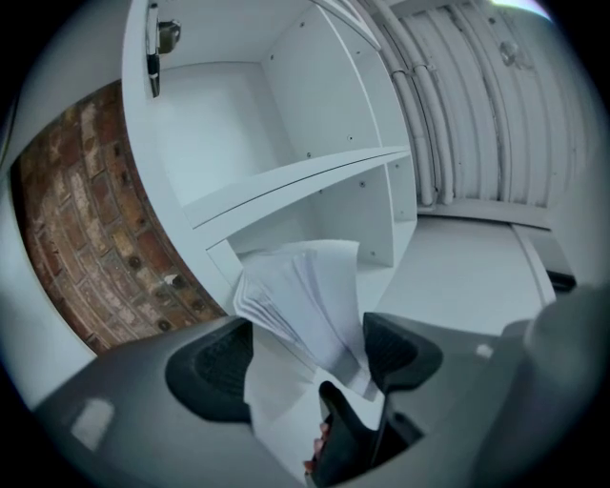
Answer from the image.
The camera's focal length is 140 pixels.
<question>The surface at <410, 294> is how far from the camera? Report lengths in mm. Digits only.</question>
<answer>575</answer>
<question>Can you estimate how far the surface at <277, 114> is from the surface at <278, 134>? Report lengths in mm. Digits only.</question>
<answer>68</answer>
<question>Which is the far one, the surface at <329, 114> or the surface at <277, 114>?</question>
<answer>surface at <277, 114></answer>
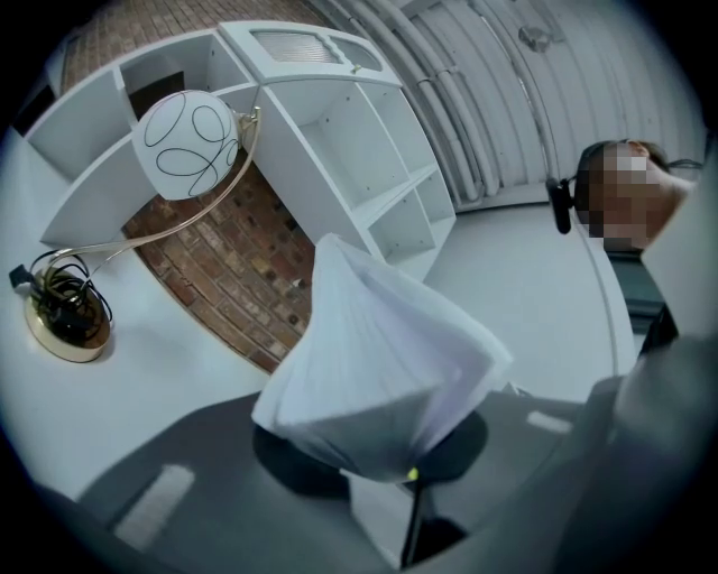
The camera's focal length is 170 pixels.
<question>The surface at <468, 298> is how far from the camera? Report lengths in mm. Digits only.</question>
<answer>631</answer>
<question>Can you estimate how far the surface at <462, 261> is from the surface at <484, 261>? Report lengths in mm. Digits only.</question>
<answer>105</answer>
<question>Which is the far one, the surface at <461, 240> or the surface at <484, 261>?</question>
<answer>surface at <461, 240></answer>
